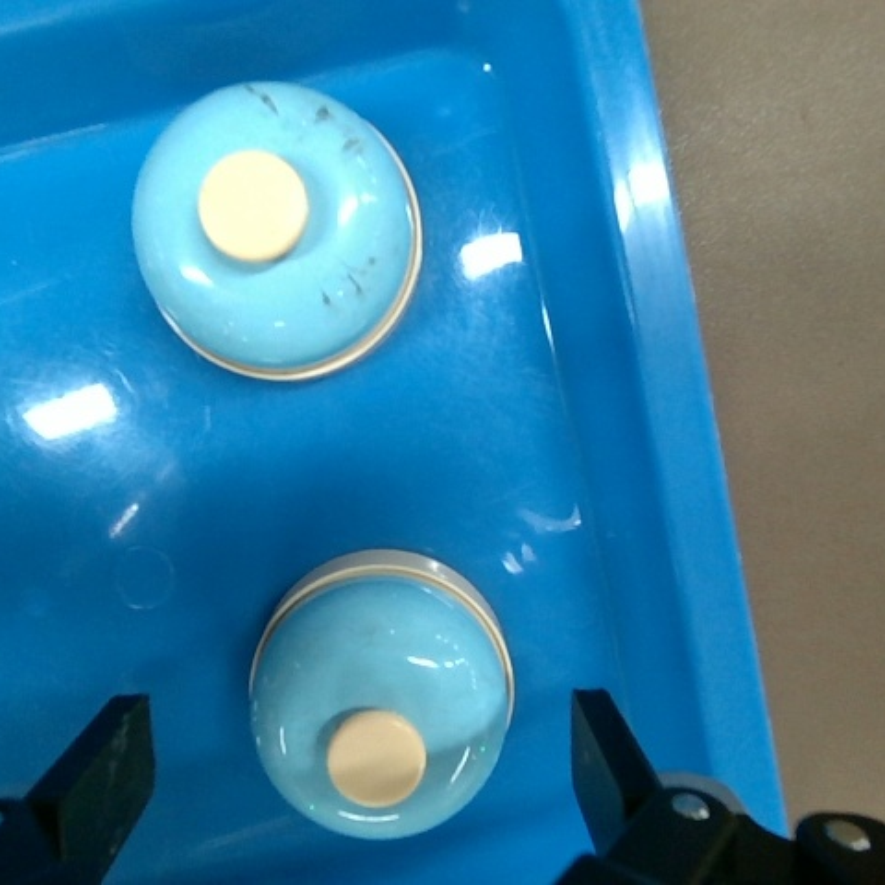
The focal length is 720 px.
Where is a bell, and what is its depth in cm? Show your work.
Location: (384, 697)
Opposite edges: (382, 550), (382, 839)
Size in the image = 839 − 550 = 289 px
Physical size ≈ 6.4 cm
Depth = focal length × physical size / size in the image = 720 × 6.4 / 289 = 15.9 cm
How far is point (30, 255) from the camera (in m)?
0.173
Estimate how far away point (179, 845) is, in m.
0.189
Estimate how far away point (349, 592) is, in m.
0.159
